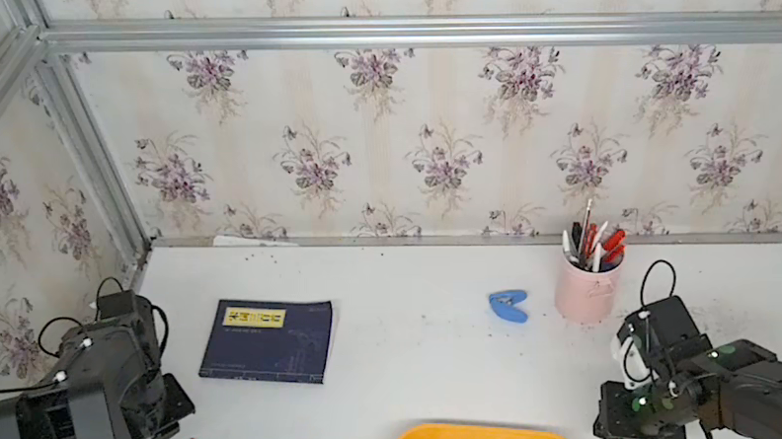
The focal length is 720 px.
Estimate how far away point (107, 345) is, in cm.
67.2
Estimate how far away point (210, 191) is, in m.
1.19
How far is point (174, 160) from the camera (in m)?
1.14
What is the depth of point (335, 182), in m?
1.19
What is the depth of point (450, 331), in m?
1.11
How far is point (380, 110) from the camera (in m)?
1.09
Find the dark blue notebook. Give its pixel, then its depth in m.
(247, 336), 1.078 m
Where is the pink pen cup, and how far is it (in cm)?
(583, 297), 107.7 cm
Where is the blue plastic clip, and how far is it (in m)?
(505, 302), 1.128 m
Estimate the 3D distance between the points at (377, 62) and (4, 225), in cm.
53.8
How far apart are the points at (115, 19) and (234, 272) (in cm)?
42.7
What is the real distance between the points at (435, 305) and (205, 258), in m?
0.41
